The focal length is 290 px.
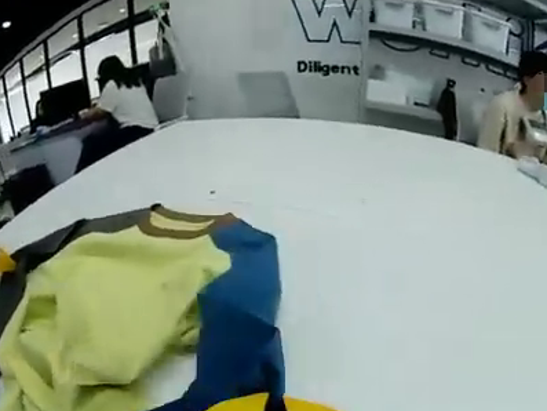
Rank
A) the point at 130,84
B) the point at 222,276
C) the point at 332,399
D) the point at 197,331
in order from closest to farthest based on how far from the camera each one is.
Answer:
the point at 332,399 → the point at 197,331 → the point at 222,276 → the point at 130,84

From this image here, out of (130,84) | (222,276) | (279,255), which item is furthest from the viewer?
(130,84)

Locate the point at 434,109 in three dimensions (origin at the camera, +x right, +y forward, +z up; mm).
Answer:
(1219, 1923, 797)

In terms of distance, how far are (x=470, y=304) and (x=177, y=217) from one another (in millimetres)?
358

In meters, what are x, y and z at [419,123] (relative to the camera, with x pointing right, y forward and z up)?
(0.969, 1.744, 0.595)

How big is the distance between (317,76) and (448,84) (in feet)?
3.66

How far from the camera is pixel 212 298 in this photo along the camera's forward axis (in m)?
0.20

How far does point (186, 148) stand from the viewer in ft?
2.28

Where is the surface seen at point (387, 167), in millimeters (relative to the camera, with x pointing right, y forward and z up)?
(219, 533, 80)

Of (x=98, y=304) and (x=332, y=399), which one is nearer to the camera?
(x=332, y=399)

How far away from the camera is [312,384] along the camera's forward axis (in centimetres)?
17.0

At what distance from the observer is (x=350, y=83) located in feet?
7.41

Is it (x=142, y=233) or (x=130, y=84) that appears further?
(x=130, y=84)

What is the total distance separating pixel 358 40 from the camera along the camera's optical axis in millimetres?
2077

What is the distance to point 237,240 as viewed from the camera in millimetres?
297

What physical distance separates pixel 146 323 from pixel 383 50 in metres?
2.52

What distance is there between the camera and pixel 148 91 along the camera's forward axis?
82.19 inches

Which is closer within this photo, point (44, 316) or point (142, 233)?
point (44, 316)

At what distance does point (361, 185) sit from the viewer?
1.499 ft

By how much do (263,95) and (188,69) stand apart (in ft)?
2.83

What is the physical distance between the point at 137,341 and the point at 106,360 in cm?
2.8

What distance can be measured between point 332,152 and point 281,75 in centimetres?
158.6

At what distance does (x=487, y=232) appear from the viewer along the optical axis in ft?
1.10
